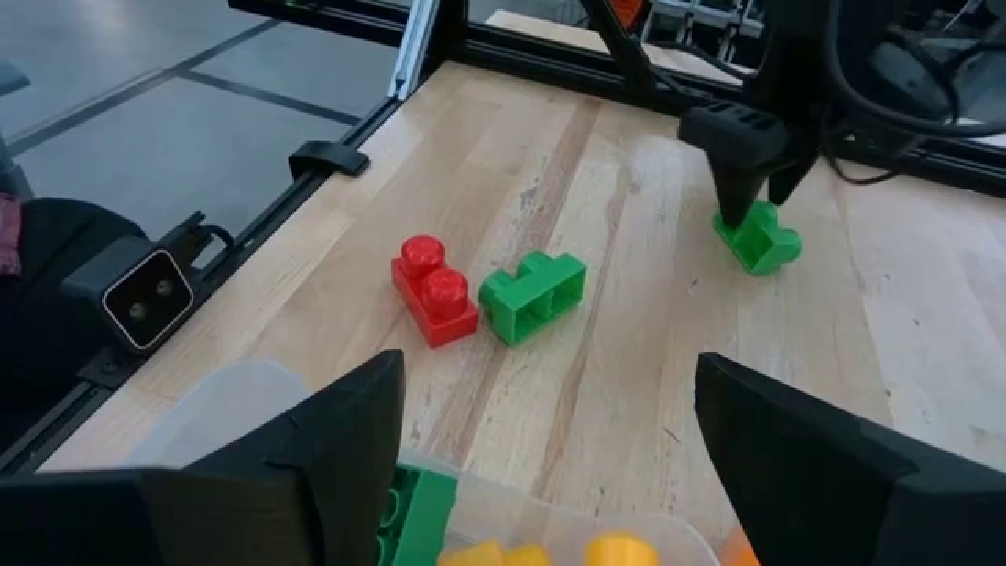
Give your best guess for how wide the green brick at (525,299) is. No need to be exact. Side to side, the width of the green brick at (525,299) is about 0.04 m.
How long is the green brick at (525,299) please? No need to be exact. The true length of the green brick at (525,299), not its pixel size, is 0.07 m.
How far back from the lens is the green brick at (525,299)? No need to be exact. From where the picture was taken, the green brick at (525,299) is about 0.29 m away.
